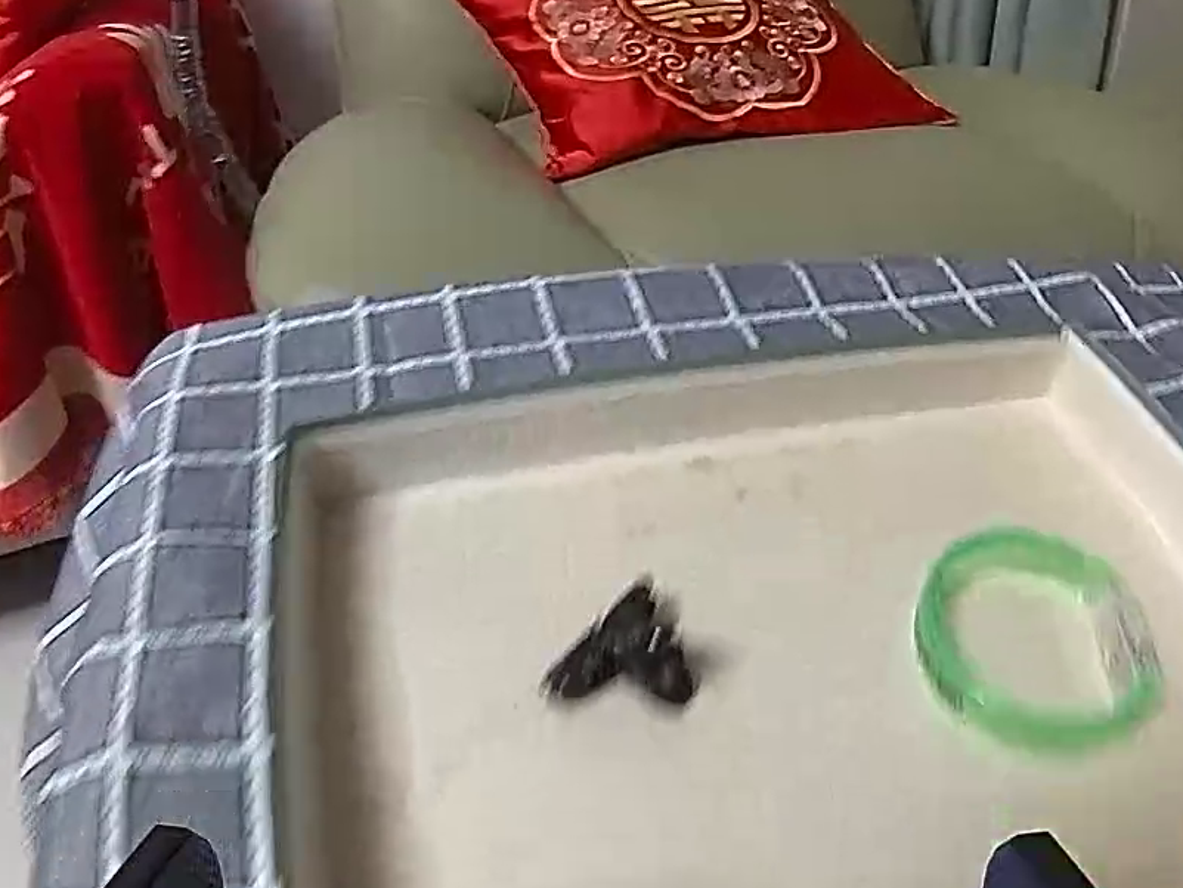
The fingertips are 3 in off the table.
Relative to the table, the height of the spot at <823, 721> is 0 in.
